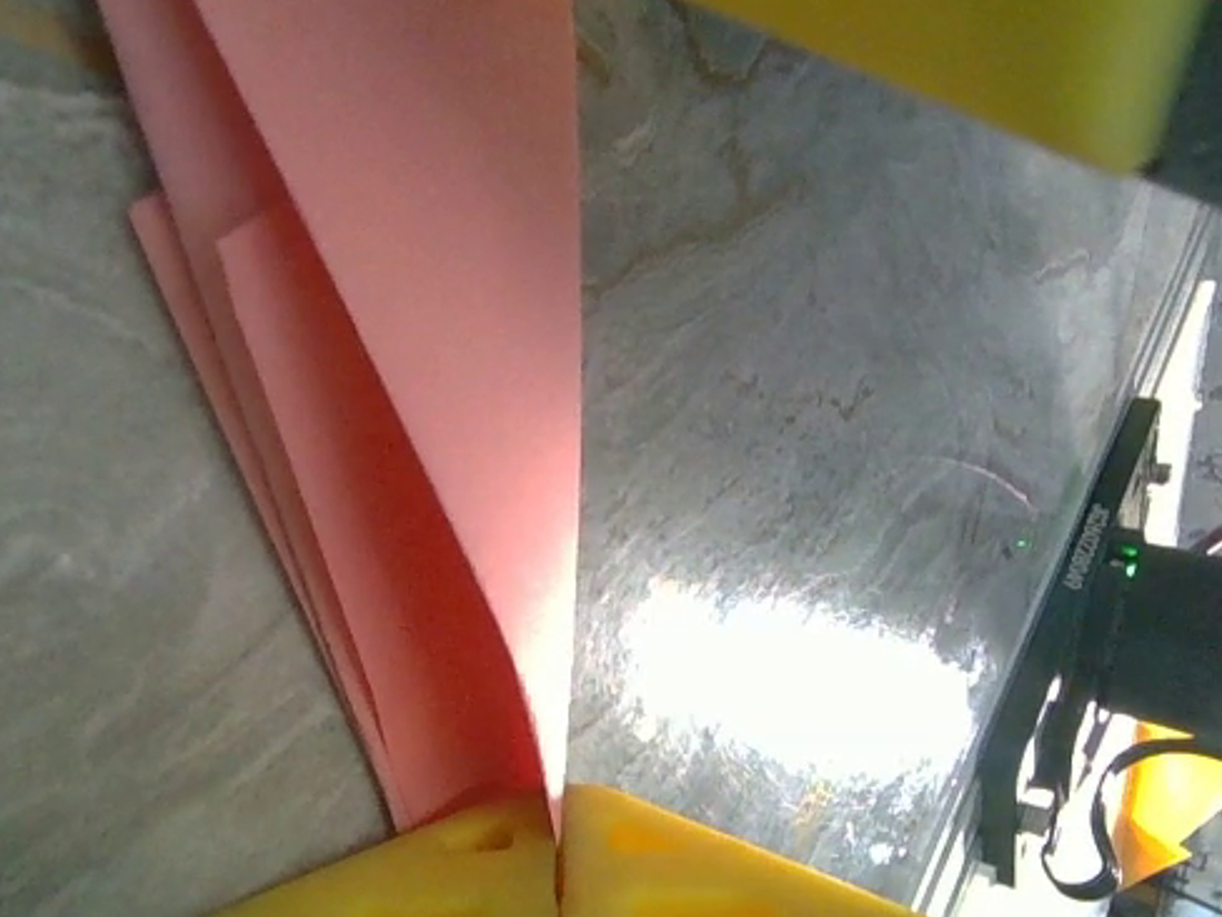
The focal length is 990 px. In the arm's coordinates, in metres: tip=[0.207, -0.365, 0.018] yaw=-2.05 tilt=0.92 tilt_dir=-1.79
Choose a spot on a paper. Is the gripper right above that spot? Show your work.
Paper: pixel (344, 48)
Spot straight below the gripper: (503, 821)
Gap right in the image ≈ -0.022 m
Gap up in the image ≈ 0.068 m
Image right, in the arm's axes = (cos(yaw), sin(yaw)) = (cos(-2.05), sin(-2.05)) = (-0.461, -0.887)
Image up, in the arm's axes = (-sin(yaw), cos(yaw)) = (0.887, -0.461)
Move = gap right * image right + gap up * image up = -0.022 * (-0.461, -0.887) + 0.068 * (0.887, -0.461) = (0.070, -0.012) m
Goal = tip + move = (0.207, -0.365) + (0.070, -0.012) = (0.277, -0.377) m
Distance to move = sqrt(0.070^2 + (-0.012)^2) = 0.071 m
Lined up (within 0.02 m)? 0.071 >= 0.02, so no
